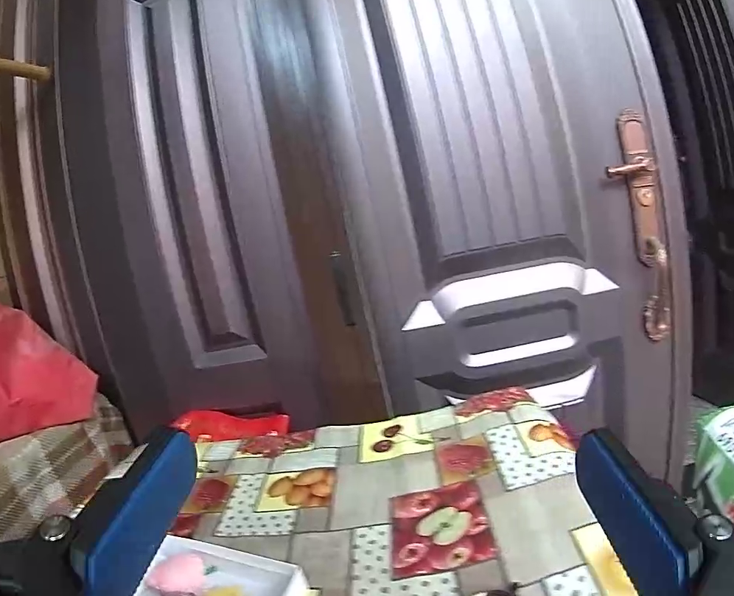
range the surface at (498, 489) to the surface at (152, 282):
946 mm
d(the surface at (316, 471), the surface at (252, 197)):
613 mm
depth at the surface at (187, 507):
637 mm
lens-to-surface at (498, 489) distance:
541 mm
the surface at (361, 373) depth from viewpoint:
921 mm
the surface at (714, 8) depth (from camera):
1045 mm
